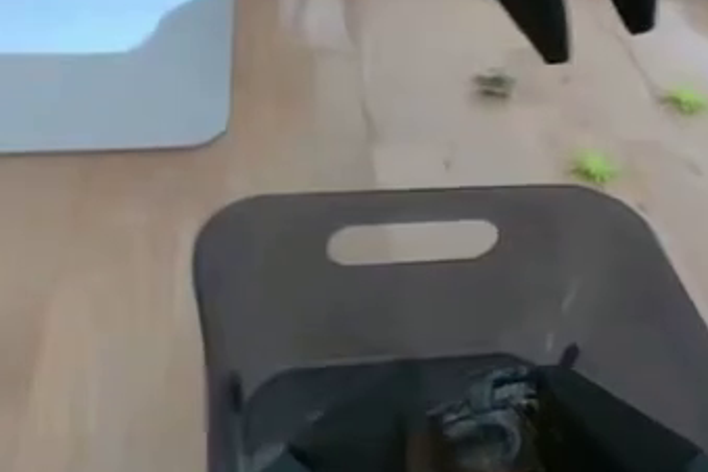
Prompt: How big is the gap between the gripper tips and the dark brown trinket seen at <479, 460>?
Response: 0.6 in

